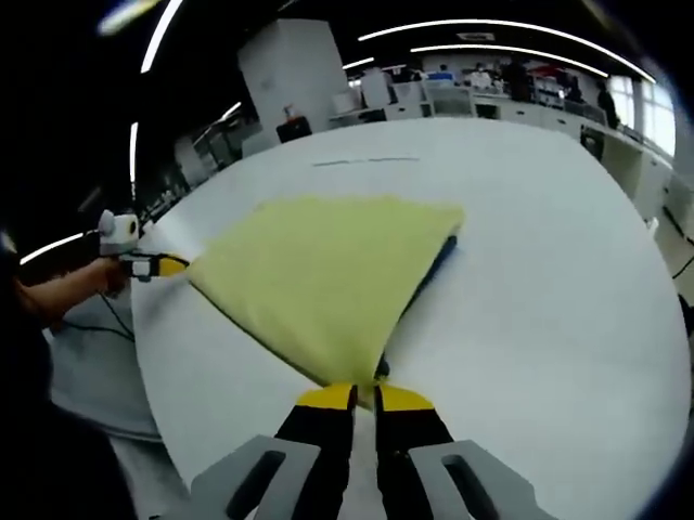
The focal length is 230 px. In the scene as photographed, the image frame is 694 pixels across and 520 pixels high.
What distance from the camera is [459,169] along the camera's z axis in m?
0.33

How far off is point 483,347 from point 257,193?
1.934ft

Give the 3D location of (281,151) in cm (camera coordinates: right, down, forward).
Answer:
(-41.5, -67.3, 102.3)

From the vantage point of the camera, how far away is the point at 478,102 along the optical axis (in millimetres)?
1415

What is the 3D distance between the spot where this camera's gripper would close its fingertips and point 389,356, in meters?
0.02

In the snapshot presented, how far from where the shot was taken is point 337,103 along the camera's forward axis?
210.0cm

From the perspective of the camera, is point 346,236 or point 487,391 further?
point 346,236

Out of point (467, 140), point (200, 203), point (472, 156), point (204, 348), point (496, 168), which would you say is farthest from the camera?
point (200, 203)

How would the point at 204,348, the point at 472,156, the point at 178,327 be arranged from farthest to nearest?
1. the point at 472,156
2. the point at 178,327
3. the point at 204,348

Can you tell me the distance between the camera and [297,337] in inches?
6.12

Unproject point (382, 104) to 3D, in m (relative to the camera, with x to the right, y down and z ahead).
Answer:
(0.231, -1.862, 1.927)

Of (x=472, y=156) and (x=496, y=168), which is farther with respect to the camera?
(x=472, y=156)

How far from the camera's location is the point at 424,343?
0.478 ft

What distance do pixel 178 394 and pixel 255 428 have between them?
115 millimetres

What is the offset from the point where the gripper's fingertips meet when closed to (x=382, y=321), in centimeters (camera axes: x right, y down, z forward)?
(0.3, -2.8, 1.8)

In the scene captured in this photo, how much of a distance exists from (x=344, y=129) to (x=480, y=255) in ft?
3.57

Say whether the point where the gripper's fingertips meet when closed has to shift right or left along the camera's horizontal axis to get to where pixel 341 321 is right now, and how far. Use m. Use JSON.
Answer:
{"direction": "left", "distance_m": 0.024}

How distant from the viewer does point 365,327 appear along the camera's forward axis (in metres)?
0.14

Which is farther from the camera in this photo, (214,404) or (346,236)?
(346,236)

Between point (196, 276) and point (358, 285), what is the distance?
256 mm

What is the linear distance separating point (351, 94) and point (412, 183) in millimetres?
2611

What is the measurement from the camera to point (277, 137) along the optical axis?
2595 millimetres

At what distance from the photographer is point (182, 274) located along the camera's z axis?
1.102ft

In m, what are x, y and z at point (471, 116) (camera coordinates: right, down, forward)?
(1.010, -1.489, 1.533)

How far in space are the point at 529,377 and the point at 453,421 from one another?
0.06 meters

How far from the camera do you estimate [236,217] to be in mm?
442

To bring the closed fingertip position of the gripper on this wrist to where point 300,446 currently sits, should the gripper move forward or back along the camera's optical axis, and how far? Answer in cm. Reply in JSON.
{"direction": "back", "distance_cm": 7.1}
